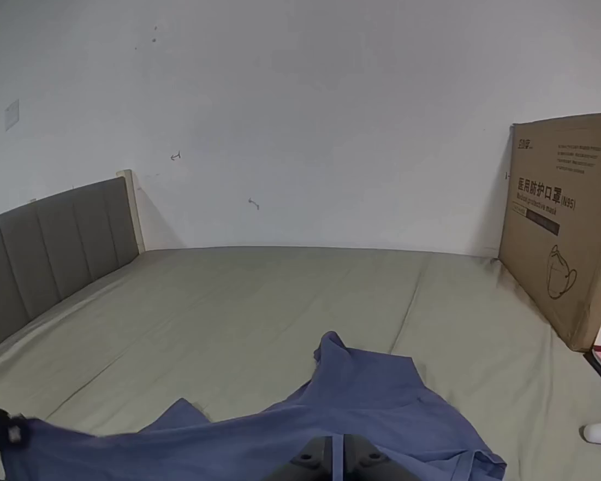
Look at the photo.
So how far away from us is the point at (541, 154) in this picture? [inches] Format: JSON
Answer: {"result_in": 26.8}
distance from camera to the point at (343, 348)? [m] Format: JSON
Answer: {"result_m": 0.500}
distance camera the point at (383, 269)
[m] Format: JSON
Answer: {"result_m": 0.902}
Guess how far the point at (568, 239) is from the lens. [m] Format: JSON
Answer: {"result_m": 0.530}
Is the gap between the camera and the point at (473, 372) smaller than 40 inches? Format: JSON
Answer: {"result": true}
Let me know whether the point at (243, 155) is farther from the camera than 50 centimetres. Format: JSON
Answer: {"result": true}
